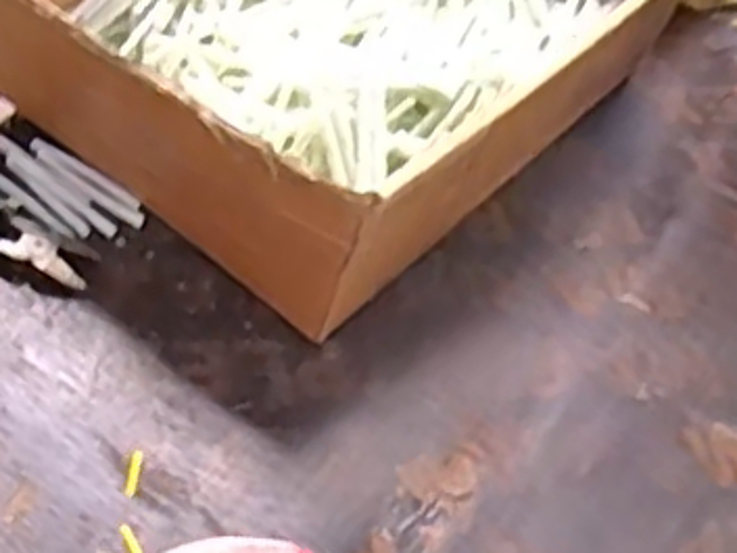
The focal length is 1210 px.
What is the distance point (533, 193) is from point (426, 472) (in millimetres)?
194

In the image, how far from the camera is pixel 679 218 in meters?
0.671

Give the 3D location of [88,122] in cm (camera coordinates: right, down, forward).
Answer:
(-13.4, -7.4, 56.9)

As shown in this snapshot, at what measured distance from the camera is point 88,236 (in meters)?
0.549

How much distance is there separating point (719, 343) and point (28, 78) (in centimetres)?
34.7

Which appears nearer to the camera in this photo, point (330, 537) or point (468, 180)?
point (330, 537)

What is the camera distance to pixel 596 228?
649 millimetres

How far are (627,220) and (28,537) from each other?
13.93 inches

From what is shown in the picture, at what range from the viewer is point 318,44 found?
611mm

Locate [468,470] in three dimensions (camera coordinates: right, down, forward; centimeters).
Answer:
(3.8, 7.9, 53.0)

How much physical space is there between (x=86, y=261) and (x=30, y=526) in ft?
0.440

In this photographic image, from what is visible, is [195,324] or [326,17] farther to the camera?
[326,17]

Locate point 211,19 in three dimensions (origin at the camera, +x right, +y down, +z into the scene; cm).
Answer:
(-7.9, -13.1, 61.2)

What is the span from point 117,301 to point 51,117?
11.0cm

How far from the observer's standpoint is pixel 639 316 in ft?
2.014

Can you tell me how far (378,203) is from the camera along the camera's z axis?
1.609ft

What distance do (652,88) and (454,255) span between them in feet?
0.668

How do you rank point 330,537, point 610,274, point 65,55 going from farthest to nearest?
1. point 610,274
2. point 65,55
3. point 330,537

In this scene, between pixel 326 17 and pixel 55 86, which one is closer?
pixel 55 86

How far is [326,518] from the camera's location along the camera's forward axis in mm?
495

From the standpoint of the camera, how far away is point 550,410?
56.5 cm

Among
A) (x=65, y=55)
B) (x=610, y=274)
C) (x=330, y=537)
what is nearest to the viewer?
(x=330, y=537)

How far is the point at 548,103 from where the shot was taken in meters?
0.589
